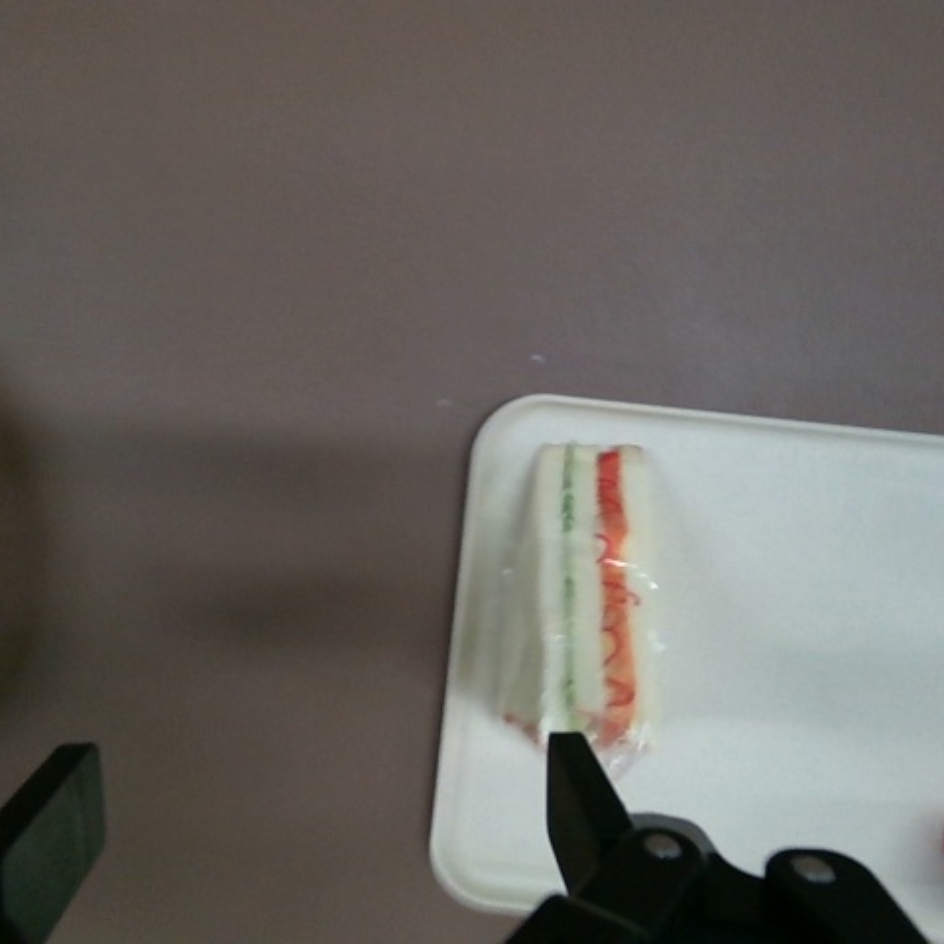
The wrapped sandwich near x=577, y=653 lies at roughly 11.8 inches from the camera.
